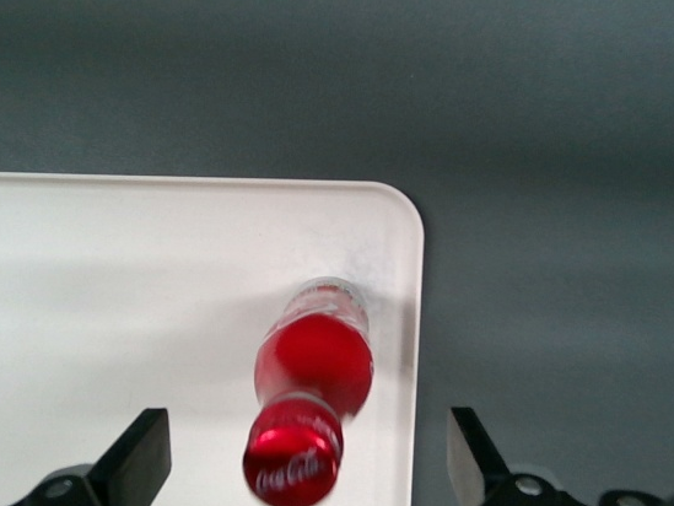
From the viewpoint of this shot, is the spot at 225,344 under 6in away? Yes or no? no
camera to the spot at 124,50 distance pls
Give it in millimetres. 297mm
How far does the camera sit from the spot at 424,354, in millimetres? 316mm
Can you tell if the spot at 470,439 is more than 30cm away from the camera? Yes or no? no
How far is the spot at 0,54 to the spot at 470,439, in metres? 0.351m
